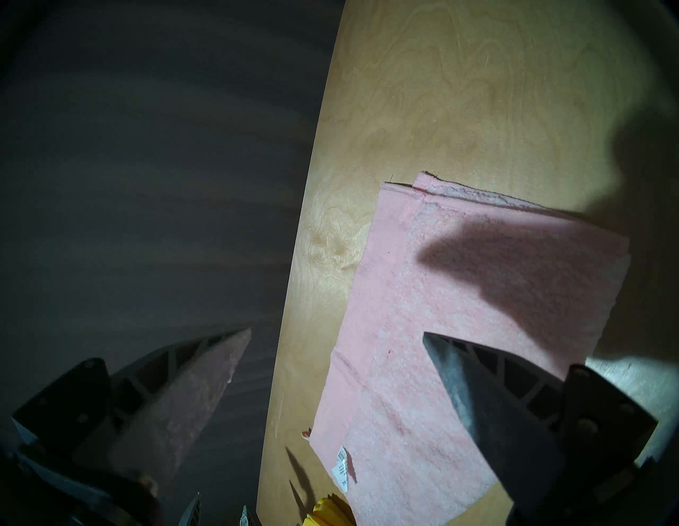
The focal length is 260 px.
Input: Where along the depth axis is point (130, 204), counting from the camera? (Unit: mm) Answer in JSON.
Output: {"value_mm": 647}
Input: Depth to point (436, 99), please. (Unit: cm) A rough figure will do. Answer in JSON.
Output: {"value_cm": 18}
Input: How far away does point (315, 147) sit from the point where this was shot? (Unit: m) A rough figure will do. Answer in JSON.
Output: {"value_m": 0.33}
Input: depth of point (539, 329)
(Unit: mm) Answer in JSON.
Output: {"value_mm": 129}
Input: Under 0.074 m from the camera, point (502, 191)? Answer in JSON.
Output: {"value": false}
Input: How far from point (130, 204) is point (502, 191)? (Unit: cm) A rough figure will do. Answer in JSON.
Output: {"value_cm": 85}
